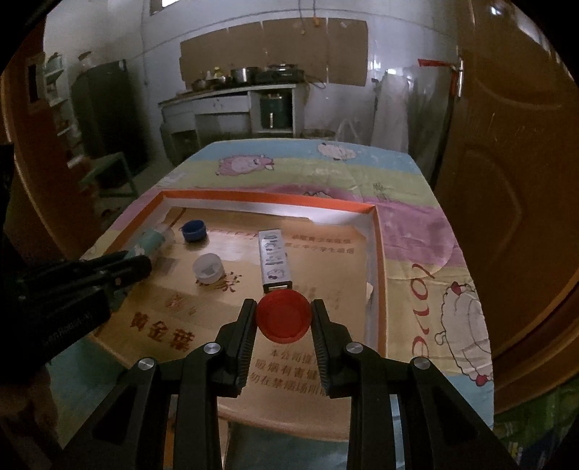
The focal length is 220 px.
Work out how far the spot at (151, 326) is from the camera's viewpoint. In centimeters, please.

Close to 17.3 centimeters.

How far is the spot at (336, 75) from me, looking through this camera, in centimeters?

Looks like 143.9 centimeters.

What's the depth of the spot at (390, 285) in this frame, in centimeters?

19.9 centimeters, roughly.

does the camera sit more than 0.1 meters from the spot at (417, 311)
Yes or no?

Yes

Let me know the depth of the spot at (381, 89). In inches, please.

Estimated at 38.2 inches.

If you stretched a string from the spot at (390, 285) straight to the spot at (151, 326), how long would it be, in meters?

About 0.232 meters apart.

